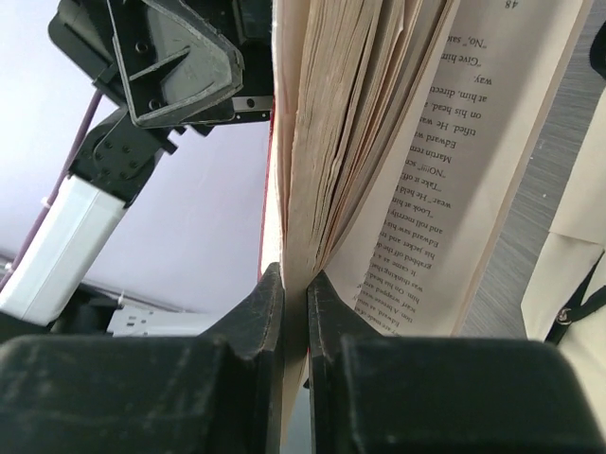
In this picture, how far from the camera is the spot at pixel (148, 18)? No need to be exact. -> 0.18 m
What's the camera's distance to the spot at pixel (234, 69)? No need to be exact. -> 0.14 m
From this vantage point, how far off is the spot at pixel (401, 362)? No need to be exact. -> 0.03 m
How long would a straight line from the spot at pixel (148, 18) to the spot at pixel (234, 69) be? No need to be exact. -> 0.07 m
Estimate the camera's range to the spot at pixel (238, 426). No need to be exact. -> 0.05 m
